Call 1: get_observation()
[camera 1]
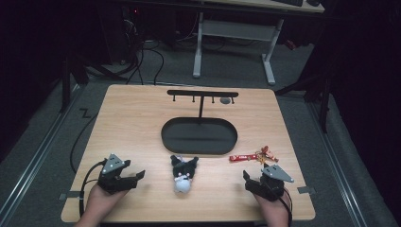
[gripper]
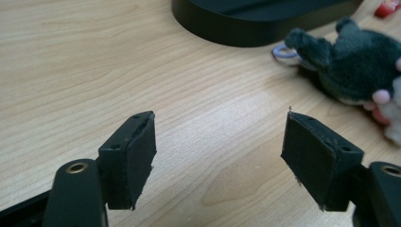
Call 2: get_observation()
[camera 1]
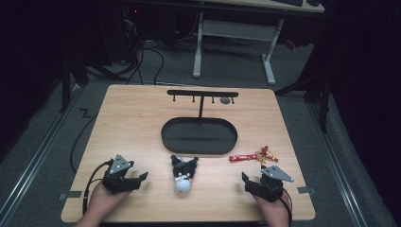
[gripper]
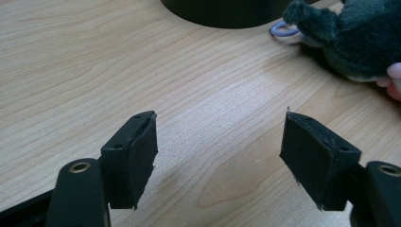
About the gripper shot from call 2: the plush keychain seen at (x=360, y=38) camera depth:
5.4 inches
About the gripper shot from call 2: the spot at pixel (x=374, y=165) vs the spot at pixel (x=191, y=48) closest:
The spot at pixel (x=374, y=165)
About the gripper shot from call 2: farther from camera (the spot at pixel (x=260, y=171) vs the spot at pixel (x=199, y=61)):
The spot at pixel (x=199, y=61)
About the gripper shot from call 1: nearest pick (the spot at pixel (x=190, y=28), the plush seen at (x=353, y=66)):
The plush seen at (x=353, y=66)
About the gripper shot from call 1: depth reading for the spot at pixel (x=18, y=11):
8.2 inches
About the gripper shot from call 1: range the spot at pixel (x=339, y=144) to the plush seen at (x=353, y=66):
4.8 inches
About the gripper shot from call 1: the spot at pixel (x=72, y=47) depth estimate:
7.4 inches
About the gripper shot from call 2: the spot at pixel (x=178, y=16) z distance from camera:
7.9 inches
